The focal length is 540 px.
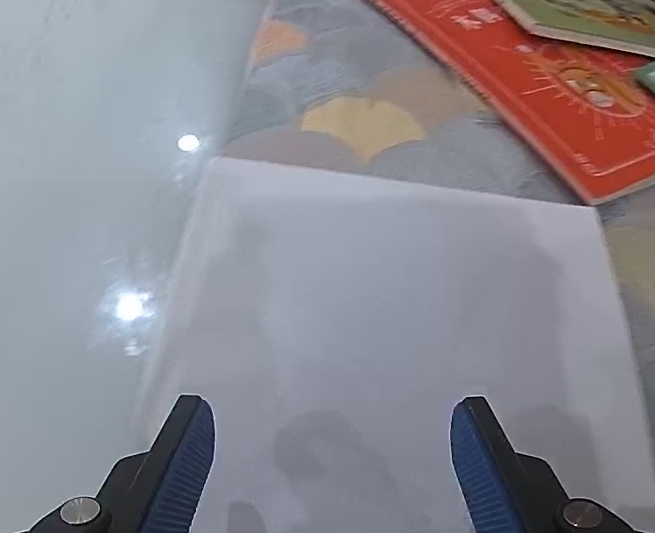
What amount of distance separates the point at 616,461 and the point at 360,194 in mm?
135

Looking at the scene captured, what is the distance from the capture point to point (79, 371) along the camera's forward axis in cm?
16.1

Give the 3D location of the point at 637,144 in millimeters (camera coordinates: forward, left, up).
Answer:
(238, -158, 63)

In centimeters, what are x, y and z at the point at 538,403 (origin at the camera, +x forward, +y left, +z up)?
(15.8, -6.7, -4.3)

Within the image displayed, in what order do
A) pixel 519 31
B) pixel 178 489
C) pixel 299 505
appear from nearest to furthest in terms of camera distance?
pixel 178 489 → pixel 299 505 → pixel 519 31

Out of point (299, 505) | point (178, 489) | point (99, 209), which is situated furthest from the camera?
point (99, 209)

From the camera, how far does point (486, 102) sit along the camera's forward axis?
255 mm

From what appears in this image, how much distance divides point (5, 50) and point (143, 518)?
1.094 ft

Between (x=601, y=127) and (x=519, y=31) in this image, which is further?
(x=519, y=31)

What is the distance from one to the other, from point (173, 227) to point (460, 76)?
166 mm

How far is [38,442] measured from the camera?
0.473ft

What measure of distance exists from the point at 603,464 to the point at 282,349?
0.360 ft

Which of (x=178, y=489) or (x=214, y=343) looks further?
(x=214, y=343)

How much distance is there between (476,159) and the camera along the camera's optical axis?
23.2cm

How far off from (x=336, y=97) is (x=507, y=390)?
15.7cm

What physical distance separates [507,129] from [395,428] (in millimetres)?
162

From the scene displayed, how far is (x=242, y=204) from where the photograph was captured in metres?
0.202

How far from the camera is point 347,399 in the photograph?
0.157 meters

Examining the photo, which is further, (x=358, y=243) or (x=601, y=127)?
(x=601, y=127)

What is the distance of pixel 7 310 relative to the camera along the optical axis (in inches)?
6.75

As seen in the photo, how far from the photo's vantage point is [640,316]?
0.187 m

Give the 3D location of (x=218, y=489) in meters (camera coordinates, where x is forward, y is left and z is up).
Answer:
(0.137, 0.030, -0.061)

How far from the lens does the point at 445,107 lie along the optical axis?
25.2 cm
